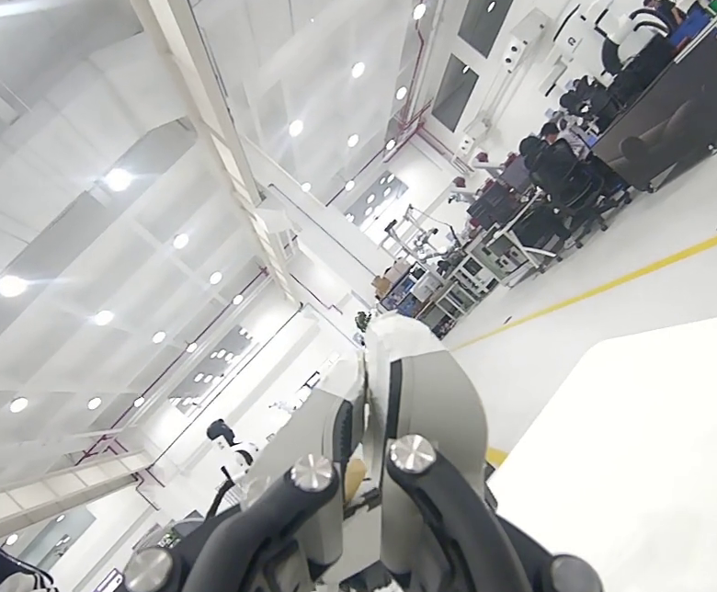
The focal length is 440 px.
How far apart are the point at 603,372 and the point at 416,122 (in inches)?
279.91

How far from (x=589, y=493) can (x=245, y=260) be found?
6296 millimetres

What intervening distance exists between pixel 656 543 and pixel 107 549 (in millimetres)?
7141

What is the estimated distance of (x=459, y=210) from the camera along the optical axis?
21.562 ft

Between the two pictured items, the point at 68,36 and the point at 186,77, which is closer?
the point at 68,36

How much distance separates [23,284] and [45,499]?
3212 millimetres

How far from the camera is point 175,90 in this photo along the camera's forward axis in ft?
11.674

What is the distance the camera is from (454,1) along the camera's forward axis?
20.432ft

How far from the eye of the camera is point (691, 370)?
0.446 metres

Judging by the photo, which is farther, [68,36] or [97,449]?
[97,449]

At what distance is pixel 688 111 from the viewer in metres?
3.518

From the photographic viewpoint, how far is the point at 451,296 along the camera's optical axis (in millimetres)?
6583

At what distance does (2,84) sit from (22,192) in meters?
0.724

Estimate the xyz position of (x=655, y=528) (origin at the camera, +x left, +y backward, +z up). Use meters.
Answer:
(-0.240, -0.330, -0.184)

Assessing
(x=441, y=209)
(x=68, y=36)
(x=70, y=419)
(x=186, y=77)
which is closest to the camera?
(x=68, y=36)

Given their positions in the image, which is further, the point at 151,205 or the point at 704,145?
the point at 151,205

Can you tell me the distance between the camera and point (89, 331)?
184.08 inches

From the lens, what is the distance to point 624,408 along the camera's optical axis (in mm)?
492

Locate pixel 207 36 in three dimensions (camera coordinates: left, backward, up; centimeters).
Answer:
(111.8, -335.8, 193.5)

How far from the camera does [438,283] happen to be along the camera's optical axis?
6463mm

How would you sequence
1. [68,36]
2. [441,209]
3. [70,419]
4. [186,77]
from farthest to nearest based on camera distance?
[441,209]
[70,419]
[186,77]
[68,36]

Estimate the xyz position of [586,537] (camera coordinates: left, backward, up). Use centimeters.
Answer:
(-21.4, -38.4, -22.2)

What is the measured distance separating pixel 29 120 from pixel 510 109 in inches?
235.20
